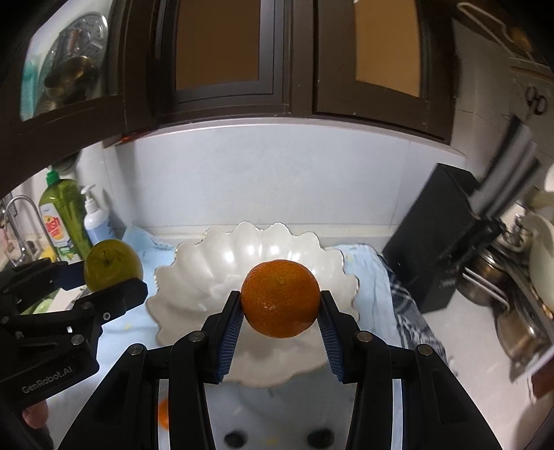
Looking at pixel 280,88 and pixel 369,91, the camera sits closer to pixel 369,91.
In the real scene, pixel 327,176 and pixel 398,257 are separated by 198 millimetres, point to point.
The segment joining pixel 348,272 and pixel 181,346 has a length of 324 millimetres.
